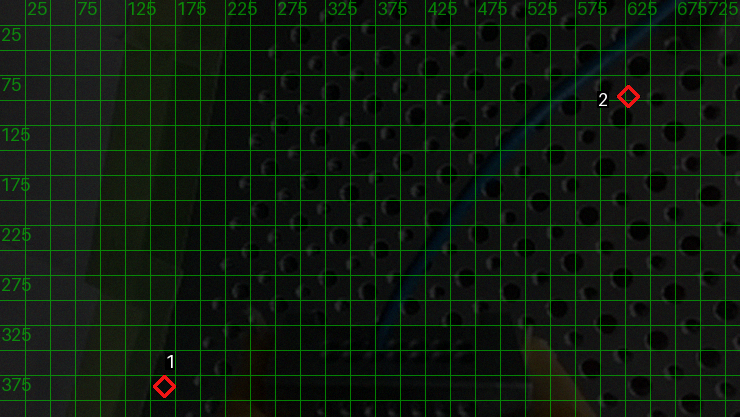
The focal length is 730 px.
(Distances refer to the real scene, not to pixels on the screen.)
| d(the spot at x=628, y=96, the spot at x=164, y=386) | 25.4cm |
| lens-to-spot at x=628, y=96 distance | 28.8cm |
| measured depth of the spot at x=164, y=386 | 36.4cm |
